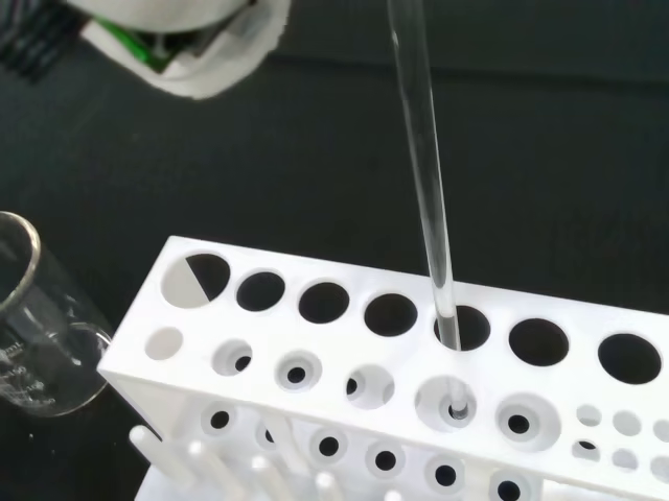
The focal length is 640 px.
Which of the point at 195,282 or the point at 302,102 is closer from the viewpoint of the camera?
the point at 195,282

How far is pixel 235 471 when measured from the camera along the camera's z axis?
30.7cm

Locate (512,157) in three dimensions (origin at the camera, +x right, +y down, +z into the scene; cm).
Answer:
(11.3, -6.1, 41.3)

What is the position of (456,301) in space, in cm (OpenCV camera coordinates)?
(4.8, 2.0, 25.5)

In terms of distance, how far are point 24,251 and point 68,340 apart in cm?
4.9

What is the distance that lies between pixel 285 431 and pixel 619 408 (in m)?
0.127

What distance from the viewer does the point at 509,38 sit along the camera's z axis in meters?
0.484

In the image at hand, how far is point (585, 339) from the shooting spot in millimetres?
236

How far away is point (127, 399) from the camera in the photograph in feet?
0.932

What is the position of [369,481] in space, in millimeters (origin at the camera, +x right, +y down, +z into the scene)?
(15, 107, 297)

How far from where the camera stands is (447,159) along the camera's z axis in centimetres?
42.0

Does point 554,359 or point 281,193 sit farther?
point 281,193

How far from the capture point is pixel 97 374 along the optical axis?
1.143 ft

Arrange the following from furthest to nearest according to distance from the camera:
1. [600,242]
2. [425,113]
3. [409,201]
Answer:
[409,201], [600,242], [425,113]

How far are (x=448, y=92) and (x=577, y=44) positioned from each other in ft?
0.334

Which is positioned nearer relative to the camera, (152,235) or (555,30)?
(152,235)

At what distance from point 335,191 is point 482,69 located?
0.151m

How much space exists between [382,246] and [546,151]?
0.126 metres

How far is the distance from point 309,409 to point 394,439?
33 millimetres

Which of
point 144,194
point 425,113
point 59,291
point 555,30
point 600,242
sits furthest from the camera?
point 555,30

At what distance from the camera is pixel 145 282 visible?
0.284m

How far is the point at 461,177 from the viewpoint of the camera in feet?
1.339

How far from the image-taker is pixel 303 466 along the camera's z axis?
0.295 m
